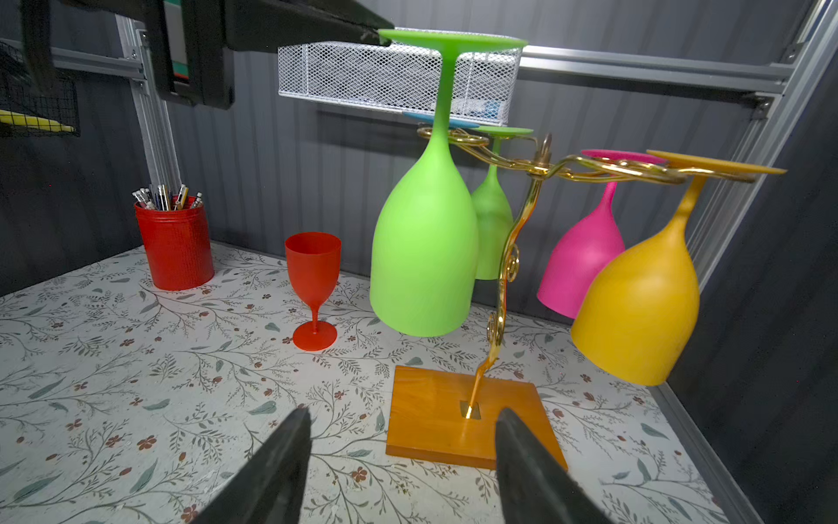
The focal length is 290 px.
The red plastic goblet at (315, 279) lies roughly 359 mm from the fingertips.
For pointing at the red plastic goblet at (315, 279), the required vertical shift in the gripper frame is down.
